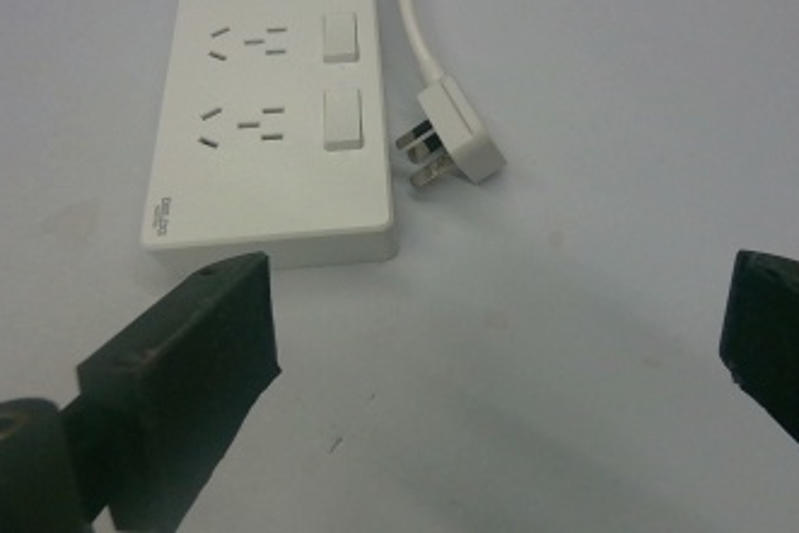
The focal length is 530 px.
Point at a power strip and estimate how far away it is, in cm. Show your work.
Position in the image: (269, 174)
Opposite edges: (162, 112), (382, 108)
Apparent size = sqrt((382 - 162)^2 + (112 - 108)^2) = 220 px
Physical size ≈ 8.5 cm
Depth = focal length * physical size / apparent size = 530 * 8.5 / 220 = 20.5 cm
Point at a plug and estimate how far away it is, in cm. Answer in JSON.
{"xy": [447, 141], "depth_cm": 19.2}
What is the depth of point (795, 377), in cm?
7.8
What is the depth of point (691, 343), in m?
0.193
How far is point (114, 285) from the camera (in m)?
0.194
